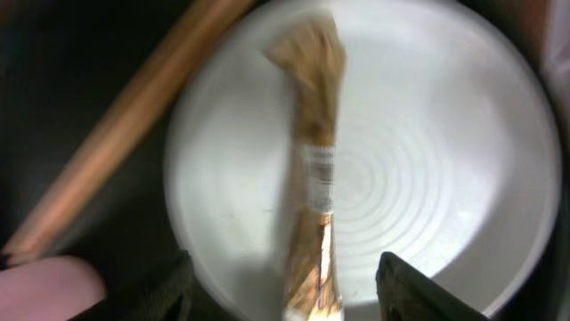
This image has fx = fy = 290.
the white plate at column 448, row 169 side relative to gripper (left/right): Right
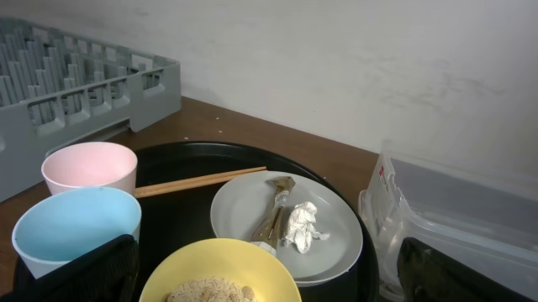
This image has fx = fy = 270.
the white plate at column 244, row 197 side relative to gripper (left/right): Left
